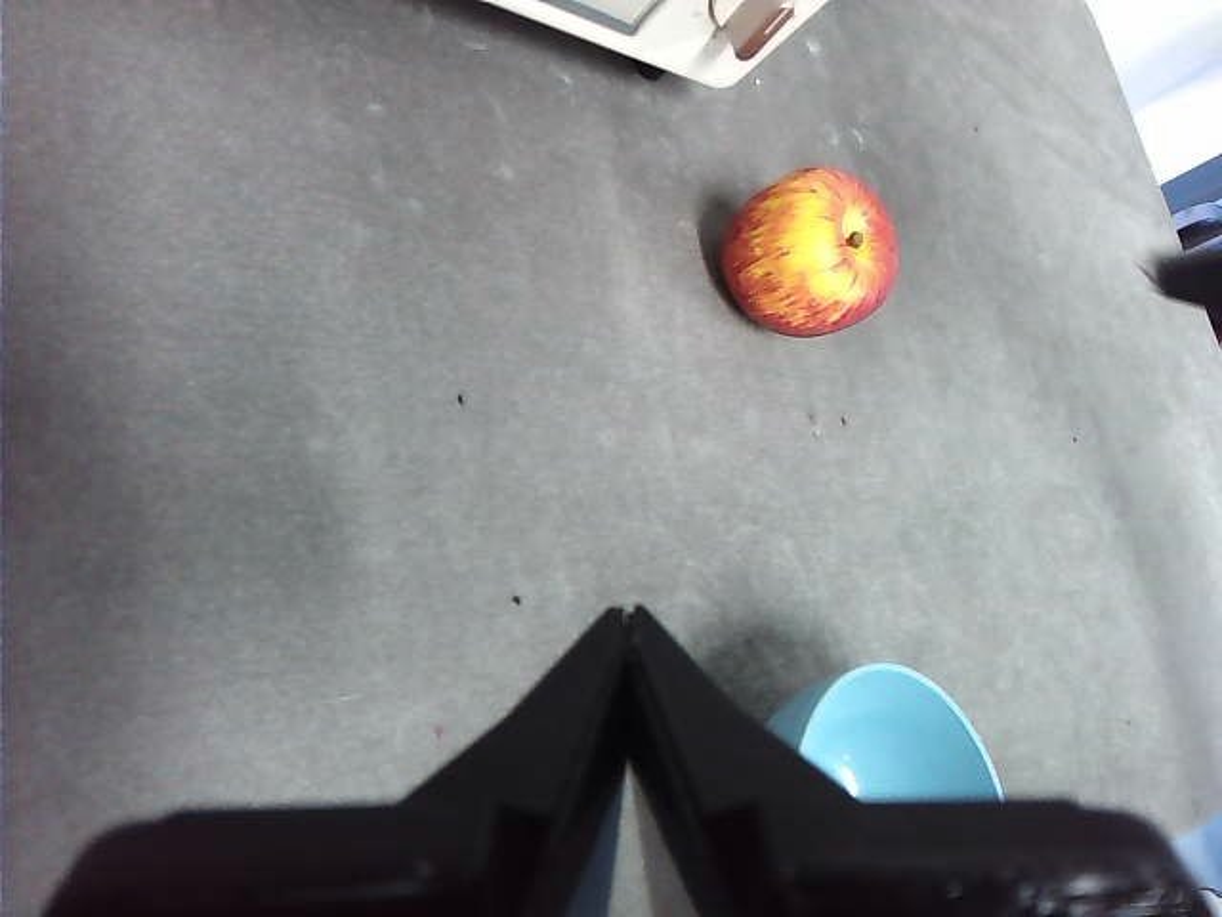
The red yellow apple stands 59 millimetres high.
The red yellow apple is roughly 81 millimetres across.
